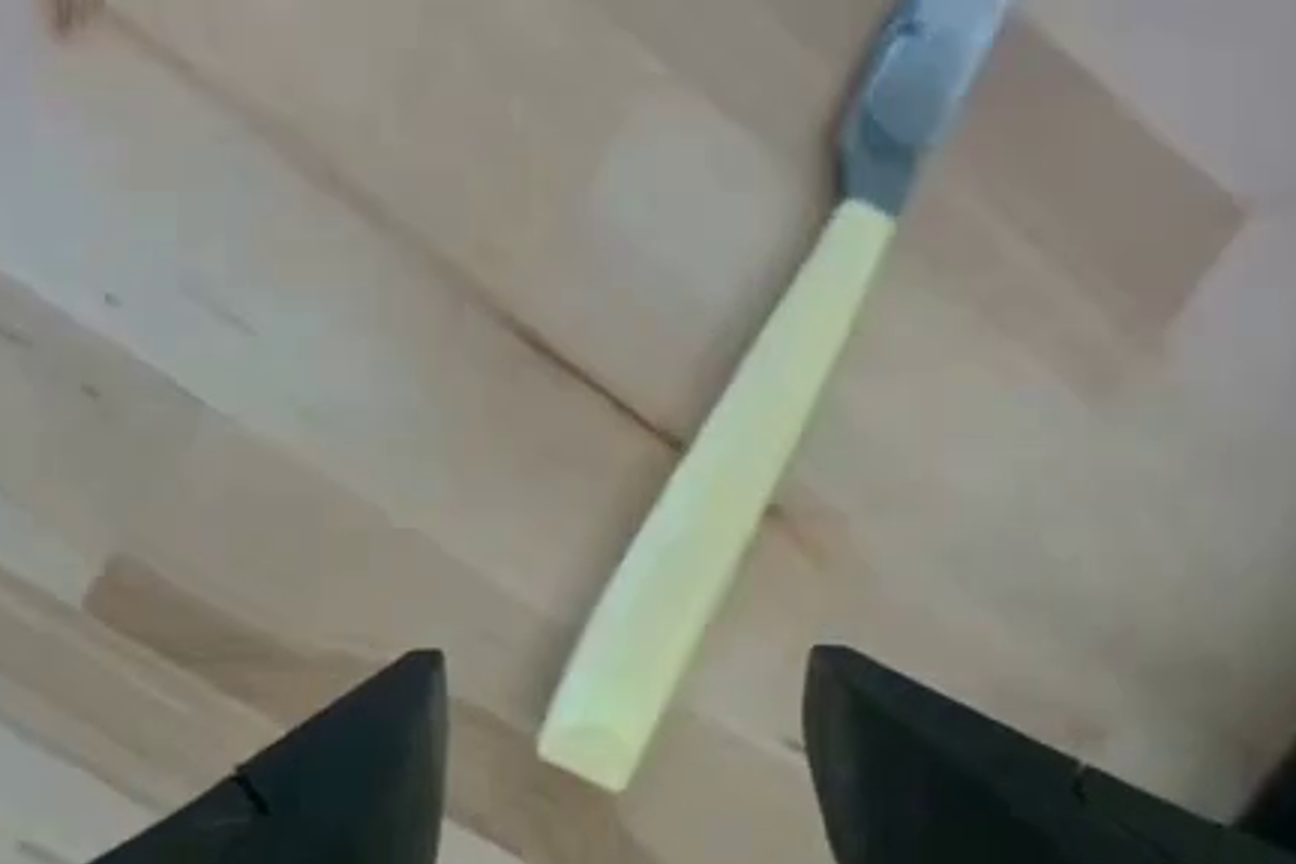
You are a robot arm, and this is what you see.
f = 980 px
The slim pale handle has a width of 16 mm.
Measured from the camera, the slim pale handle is 176 mm away.
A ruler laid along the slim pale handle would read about 111 mm.
